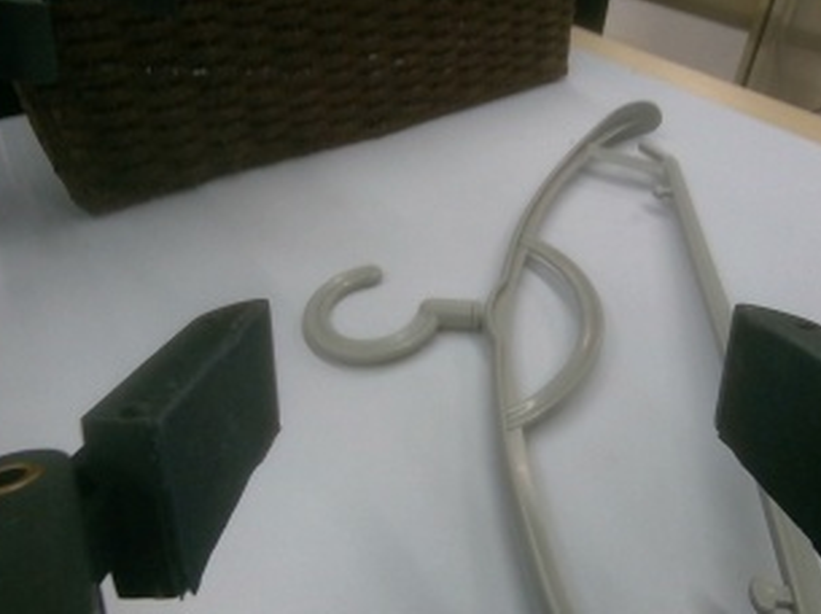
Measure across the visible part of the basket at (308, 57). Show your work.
Physical span: about 32.6 cm
Opposite edges: (20, 90), (518, 90)
Span in the image = 518 - 20 = 498 px
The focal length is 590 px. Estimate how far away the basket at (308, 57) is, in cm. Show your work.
Distance = focal length * physical span / span in the image = 590 * 32.6 / 498 = 38.6 cm
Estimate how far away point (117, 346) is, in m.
0.261
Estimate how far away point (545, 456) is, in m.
0.219
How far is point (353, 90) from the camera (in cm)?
38.2
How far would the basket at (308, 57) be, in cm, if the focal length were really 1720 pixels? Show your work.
Distance = focal length * physical span / span in the image = 1720 * 32.6 / 498 = 112.6 cm
